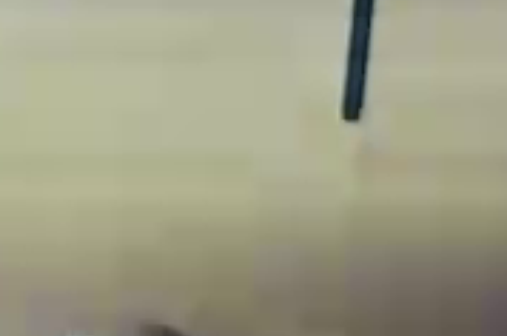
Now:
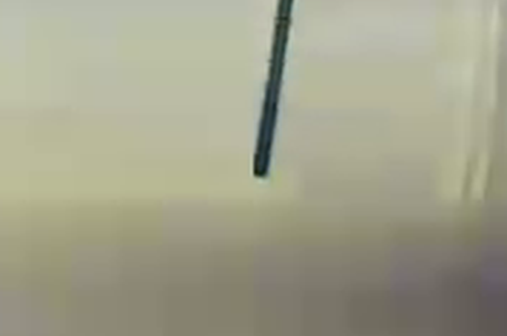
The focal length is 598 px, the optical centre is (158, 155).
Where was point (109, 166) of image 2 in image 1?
[162, 120]
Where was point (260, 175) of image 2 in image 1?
[351, 120]
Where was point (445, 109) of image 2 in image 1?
out of view
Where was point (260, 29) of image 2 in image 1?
out of view
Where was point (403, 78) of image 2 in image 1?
out of view
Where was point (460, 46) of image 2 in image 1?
out of view
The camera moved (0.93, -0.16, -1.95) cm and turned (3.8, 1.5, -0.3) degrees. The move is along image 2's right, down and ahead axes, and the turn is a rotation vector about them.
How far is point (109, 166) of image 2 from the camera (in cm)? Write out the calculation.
Match in image 1: (162, 120)
Lens distortion: small
With the camera's turn undone = (162, 120) rotated by (-3.8, -1.5, 0.3) degrees = (146, 160)
Shift in x = 146 − 109 = 37 px
Pixels from centre = 146 − 158 = -12 px
Depth = (focal length × move right − pixels from centre × move ahead) / shift = (598 × 0.93 − (-12) × (-1.95)) / 37 = (556.14 − 23.4) / 37 = 532.74 / 37 = 14.4 cm
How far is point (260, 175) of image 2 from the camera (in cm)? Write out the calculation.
Match in image 1: (351, 120)
Lens distortion: too large to triangulate
Depth by eye ≈ 12.2 cm
